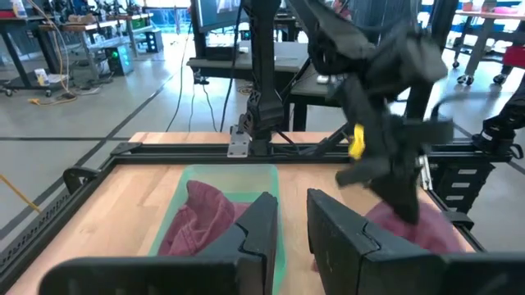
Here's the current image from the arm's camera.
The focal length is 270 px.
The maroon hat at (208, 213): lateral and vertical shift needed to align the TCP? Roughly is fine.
9 centimeters to the left; 16 centimeters down.
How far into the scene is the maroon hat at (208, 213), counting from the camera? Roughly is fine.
About 38 centimeters.
